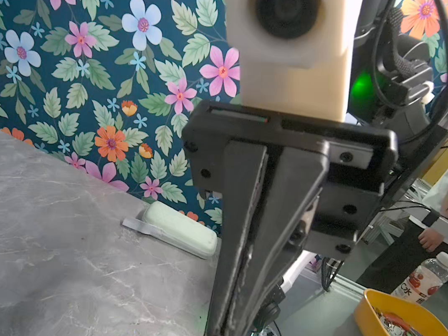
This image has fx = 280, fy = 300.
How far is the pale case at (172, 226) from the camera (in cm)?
58.5
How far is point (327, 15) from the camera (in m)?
0.07
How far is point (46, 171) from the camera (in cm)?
62.5
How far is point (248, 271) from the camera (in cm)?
10.8
